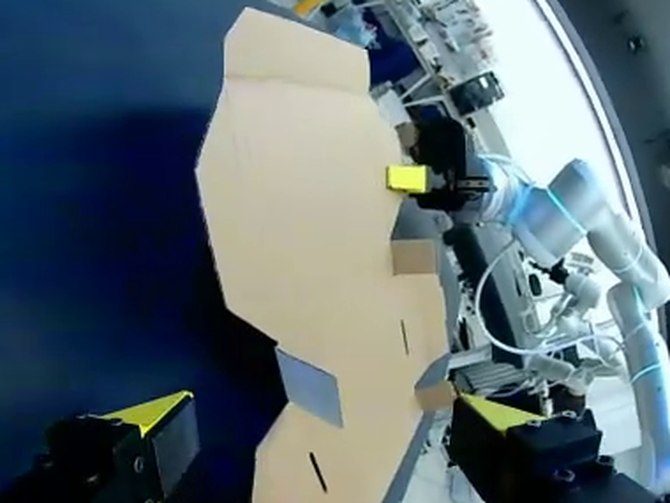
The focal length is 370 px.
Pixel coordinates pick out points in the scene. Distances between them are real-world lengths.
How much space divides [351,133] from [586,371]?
6.050 ft

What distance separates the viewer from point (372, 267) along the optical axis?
326mm

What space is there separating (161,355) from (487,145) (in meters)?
4.730

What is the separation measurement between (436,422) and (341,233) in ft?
6.575

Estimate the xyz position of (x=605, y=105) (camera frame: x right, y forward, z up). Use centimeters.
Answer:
(325.7, 335.6, 179.3)

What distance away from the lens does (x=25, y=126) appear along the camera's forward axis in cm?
15.3

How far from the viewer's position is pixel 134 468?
0.062 metres

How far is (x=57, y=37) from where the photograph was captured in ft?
0.595

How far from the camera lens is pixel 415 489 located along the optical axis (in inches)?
69.13

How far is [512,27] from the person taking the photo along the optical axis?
375.6 centimetres

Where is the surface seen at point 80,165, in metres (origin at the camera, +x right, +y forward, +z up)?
(-0.153, 0.183, 0.054)

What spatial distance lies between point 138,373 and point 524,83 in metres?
5.017

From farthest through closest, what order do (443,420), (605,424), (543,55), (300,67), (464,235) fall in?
(605,424)
(543,55)
(443,420)
(464,235)
(300,67)

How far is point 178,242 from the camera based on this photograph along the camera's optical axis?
23.1 centimetres

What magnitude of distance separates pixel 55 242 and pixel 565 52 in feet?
17.333

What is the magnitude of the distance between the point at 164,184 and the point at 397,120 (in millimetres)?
3994

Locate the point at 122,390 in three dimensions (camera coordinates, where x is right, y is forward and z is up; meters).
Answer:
(-0.110, 0.161, -0.072)

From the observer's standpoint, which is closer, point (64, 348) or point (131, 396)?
point (64, 348)

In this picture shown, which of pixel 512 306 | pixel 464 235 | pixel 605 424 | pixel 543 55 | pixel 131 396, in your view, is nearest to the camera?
pixel 131 396

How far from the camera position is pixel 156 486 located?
70 mm

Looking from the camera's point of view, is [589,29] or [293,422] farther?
[589,29]

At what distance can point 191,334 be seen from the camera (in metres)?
0.213

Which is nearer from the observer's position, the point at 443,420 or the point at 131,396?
the point at 131,396
